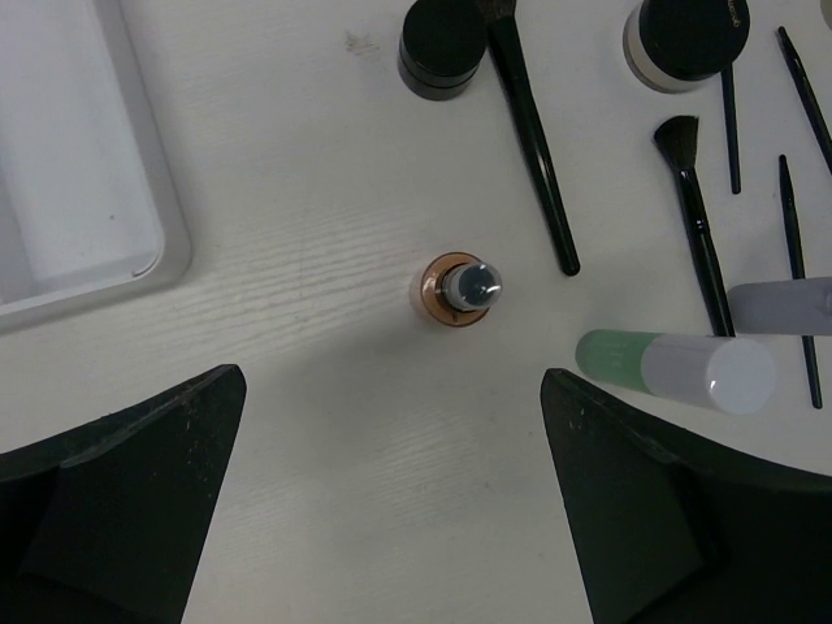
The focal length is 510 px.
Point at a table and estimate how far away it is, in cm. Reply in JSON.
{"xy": [312, 429], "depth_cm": 28.4}
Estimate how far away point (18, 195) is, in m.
0.263
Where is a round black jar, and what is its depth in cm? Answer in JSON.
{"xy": [442, 50], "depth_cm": 26.0}
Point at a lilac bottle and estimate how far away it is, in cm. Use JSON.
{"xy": [780, 306], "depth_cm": 27.1}
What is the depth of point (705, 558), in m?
0.067
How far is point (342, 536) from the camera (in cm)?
28.7
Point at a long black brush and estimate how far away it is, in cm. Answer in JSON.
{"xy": [533, 143], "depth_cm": 28.7}
